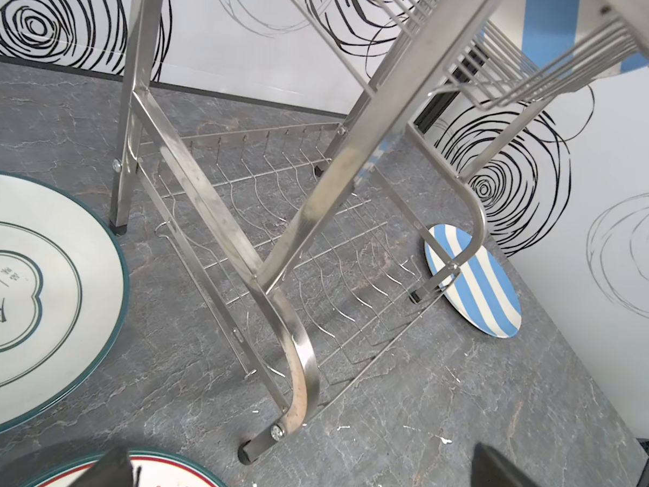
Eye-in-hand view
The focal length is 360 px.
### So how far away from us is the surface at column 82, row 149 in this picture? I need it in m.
0.369

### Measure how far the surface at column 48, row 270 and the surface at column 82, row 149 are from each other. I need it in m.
0.147

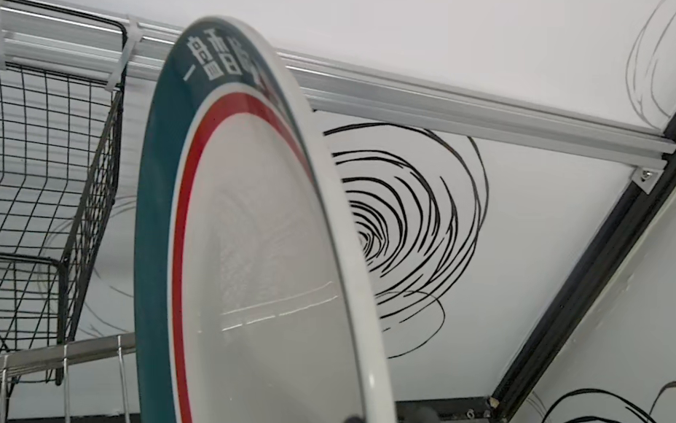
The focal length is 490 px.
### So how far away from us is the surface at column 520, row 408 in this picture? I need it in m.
0.727

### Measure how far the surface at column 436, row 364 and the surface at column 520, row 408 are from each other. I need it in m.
0.164

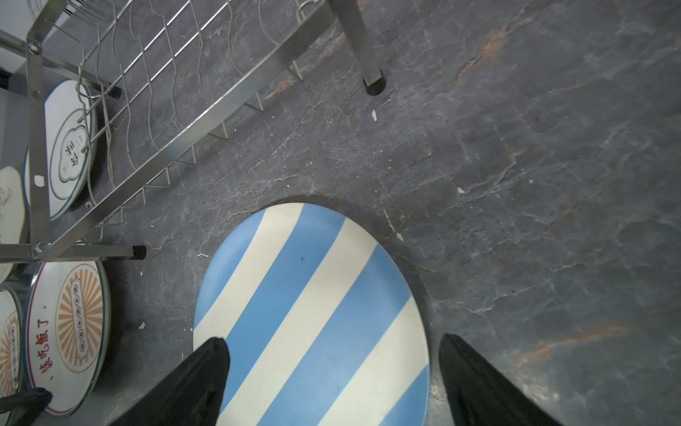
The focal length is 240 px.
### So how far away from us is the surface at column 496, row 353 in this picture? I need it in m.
0.139

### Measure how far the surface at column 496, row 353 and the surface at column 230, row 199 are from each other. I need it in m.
0.237

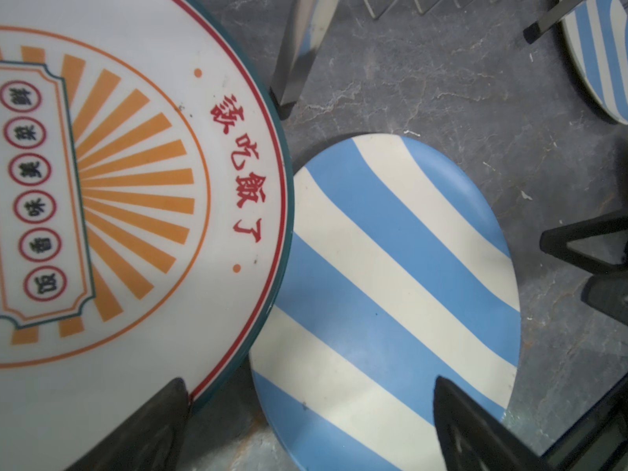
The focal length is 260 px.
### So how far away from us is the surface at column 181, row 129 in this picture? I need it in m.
0.123

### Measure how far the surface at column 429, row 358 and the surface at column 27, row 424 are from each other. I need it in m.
0.195

